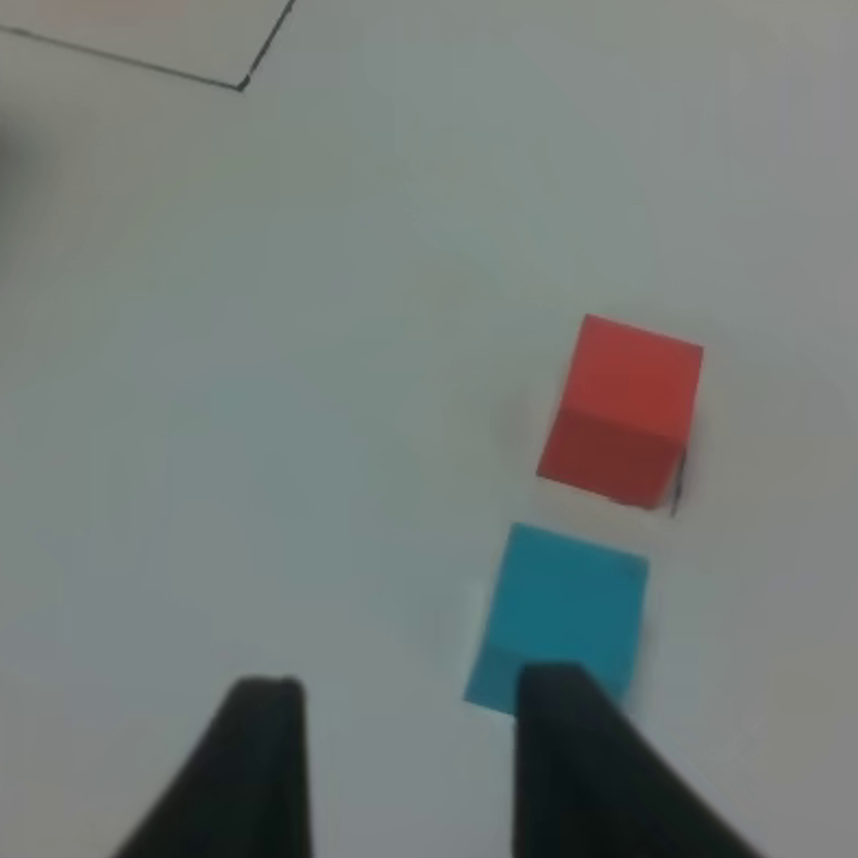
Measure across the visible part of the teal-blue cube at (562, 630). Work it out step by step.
Physical size ≈ 4.1 cm
Edge pixels: (489, 611), (636, 651)
Size in the image = √((636 - 489)² + (651 - 611)²) = 152 px
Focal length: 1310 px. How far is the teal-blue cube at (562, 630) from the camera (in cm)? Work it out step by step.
Depth = focal length · physical size / size in the image = 1310 · 4.1 / 152 = 35.3 cm
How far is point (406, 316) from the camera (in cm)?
47.3
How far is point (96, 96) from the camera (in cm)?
53.5
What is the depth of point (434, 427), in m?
0.442
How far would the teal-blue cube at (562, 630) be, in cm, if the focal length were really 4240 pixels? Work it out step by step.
Depth = focal length · physical size / size in the image = 4240 · 4.1 / 152 = 114.4 cm
